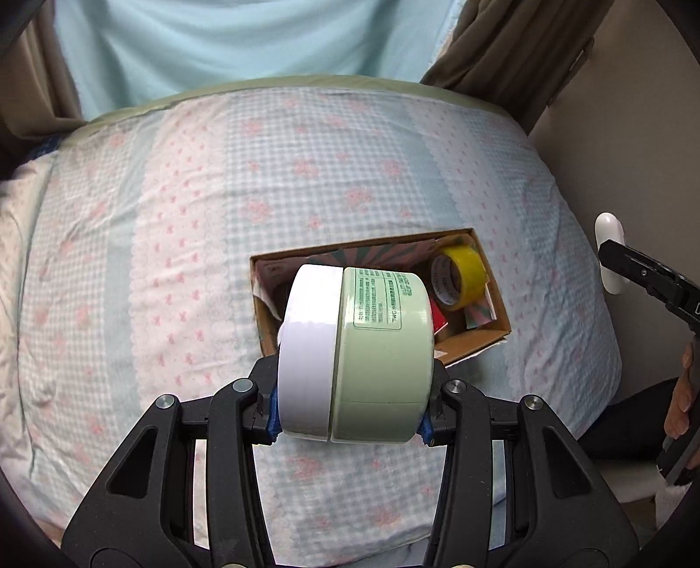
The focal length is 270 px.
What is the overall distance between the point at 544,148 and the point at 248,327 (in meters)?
1.16

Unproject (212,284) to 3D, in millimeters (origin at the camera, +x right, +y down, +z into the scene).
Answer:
(-203, 25, 360)

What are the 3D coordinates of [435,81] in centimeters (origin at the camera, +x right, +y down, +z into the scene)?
(28.5, -62.8, 71.8)

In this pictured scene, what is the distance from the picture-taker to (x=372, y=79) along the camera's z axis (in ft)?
2.03

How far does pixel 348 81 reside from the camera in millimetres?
589

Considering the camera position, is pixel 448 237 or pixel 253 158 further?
pixel 253 158

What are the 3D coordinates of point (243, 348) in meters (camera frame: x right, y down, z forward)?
(-0.147, 0.111, 0.340)

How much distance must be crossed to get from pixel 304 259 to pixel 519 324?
42.1 centimetres

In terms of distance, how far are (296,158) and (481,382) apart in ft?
1.70

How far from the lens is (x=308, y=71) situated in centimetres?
74.2

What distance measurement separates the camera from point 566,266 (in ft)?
1.71

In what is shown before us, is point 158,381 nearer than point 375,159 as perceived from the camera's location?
Yes

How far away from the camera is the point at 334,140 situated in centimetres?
50.0

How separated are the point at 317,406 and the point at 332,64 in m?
1.00

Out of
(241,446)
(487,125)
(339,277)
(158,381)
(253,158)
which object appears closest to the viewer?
(241,446)

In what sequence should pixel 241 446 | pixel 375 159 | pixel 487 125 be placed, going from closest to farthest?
pixel 241 446
pixel 375 159
pixel 487 125

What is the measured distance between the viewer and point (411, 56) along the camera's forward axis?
0.75 meters

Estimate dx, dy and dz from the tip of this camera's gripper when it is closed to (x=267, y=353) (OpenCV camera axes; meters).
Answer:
(-0.087, 0.055, 0.130)

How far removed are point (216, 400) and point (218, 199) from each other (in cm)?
41.8

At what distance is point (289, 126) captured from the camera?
0.49 meters

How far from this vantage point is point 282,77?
567 millimetres

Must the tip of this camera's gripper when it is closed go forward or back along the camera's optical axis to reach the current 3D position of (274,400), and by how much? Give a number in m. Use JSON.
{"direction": "back", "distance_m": 0.058}

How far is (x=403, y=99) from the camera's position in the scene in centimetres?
59.5

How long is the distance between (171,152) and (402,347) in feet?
1.89

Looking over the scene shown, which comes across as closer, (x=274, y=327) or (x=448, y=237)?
(x=274, y=327)

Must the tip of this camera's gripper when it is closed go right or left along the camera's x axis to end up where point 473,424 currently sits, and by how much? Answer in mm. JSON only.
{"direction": "right", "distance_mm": 33}

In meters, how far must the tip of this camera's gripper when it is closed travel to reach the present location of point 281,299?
0.26
